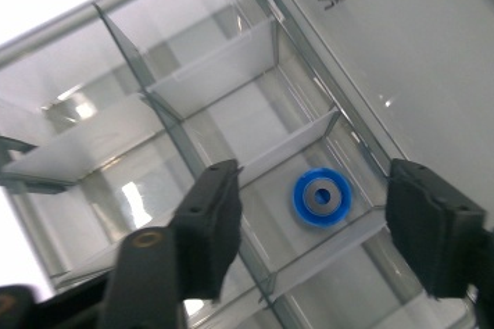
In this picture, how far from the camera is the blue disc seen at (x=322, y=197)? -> About 0.152 metres from the camera.
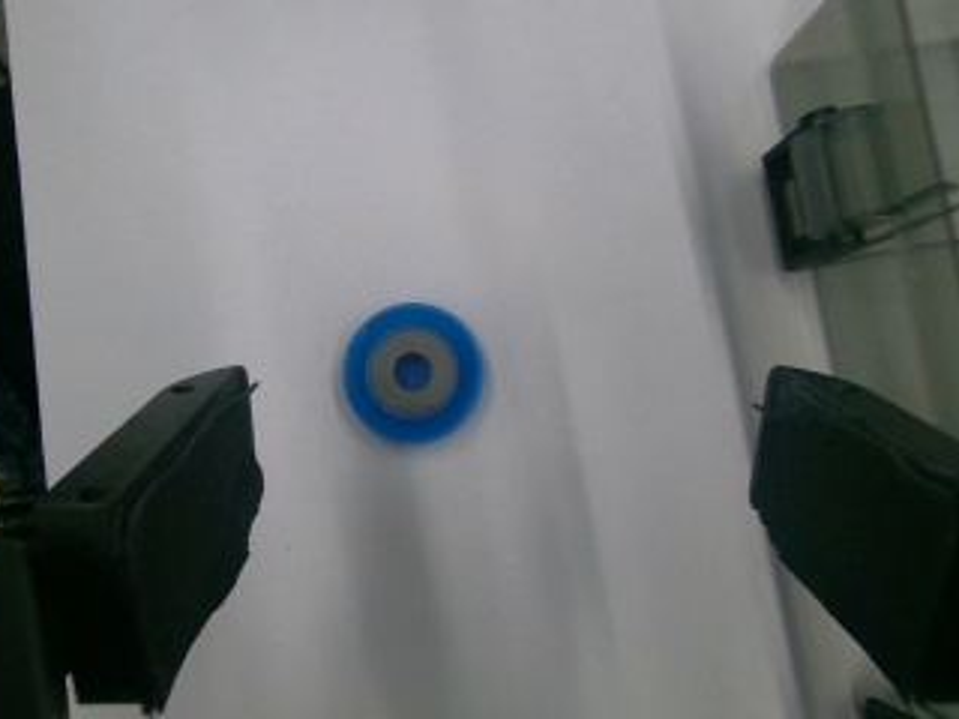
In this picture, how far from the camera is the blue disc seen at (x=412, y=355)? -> About 0.136 metres from the camera.
